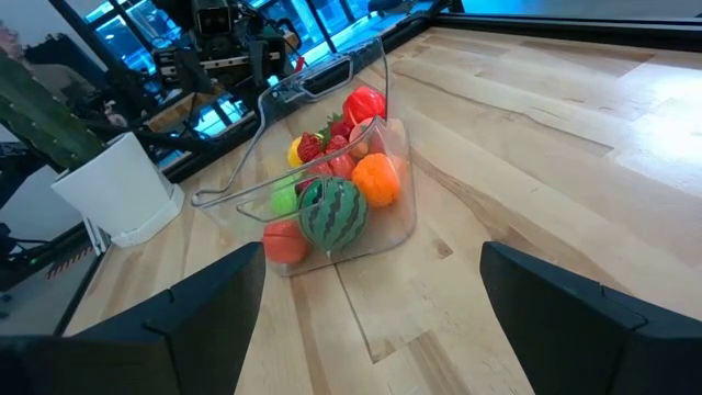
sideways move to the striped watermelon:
1.0 inches left
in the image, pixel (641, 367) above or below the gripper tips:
below
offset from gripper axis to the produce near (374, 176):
0.4 inches right; 1.5 inches down
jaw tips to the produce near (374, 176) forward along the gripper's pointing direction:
8.2 inches
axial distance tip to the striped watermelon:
6.6 inches
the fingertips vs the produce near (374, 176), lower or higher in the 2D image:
lower
